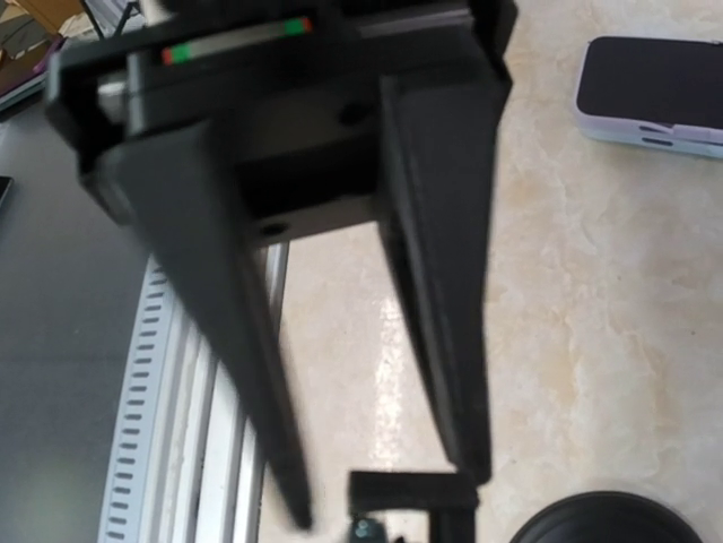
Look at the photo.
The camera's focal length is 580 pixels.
The distance between the lens and point 620,127 is 32.5 centimetres.
The distance separating point 36,111 and point 465,61 is roughly 73.0 centimetres.
Point 286,321 and point 656,321 are 23.3 centimetres apart.
Comparing point 465,61 with point 542,281, the object at greater depth is point 542,281.
From the viewpoint of this photo, point 36,111 is 66.8 centimetres away.
